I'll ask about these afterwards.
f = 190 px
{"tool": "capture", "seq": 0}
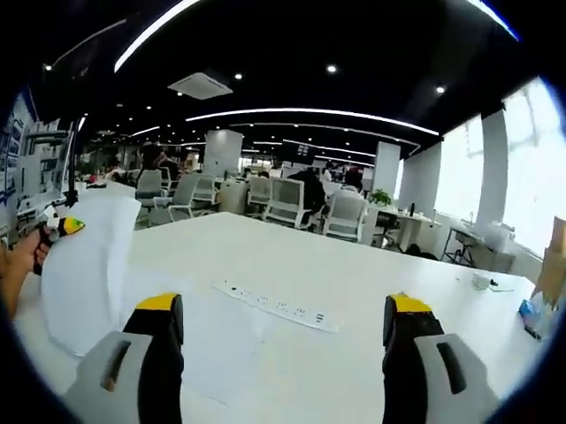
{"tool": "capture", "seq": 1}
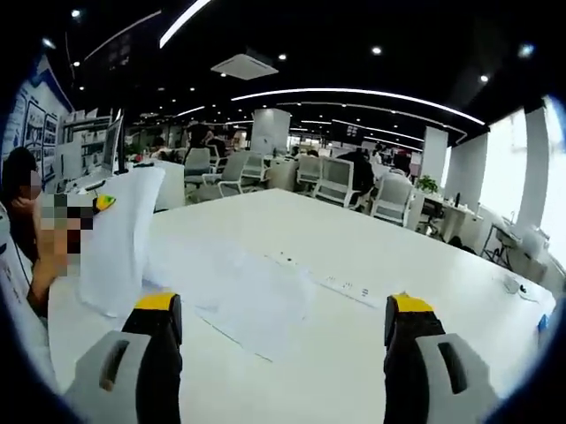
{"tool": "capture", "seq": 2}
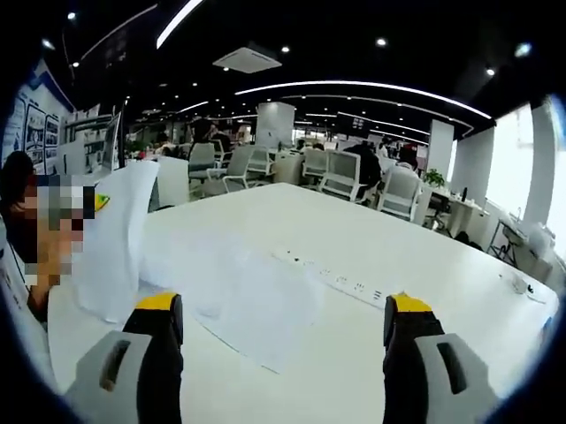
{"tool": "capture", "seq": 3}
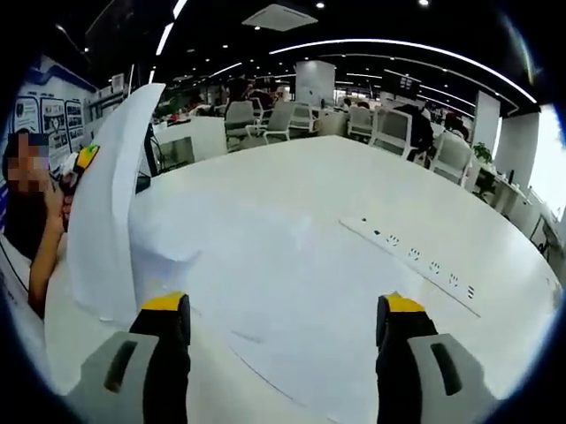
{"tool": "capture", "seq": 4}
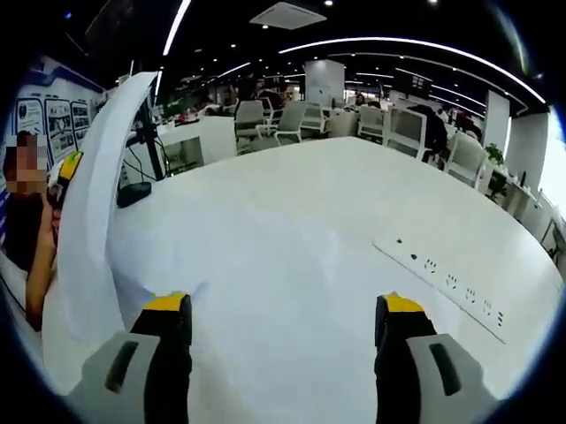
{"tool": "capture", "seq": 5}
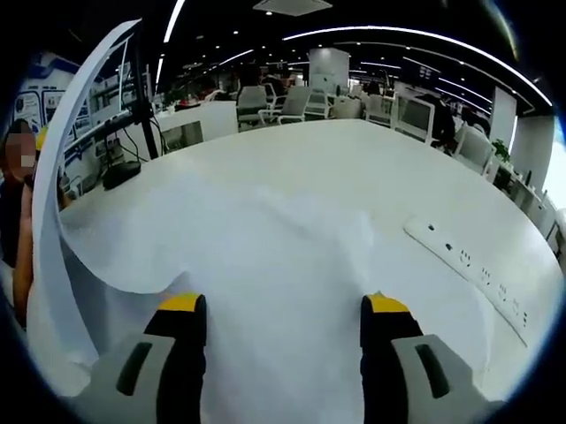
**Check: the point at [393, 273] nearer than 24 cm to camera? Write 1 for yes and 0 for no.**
1

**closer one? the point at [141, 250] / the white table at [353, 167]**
The point at [141, 250]

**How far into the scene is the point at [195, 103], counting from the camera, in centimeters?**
About 204 cm

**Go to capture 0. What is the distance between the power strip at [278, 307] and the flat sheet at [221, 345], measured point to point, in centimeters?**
About 15 cm

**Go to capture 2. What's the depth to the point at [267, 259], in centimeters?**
About 42 cm

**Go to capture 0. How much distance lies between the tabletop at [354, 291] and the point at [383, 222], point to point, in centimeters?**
About 349 cm

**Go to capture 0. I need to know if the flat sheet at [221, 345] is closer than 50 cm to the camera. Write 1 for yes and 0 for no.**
1

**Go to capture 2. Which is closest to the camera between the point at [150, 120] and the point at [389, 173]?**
The point at [389, 173]

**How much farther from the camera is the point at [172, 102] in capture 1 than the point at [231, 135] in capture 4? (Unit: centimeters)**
264 cm

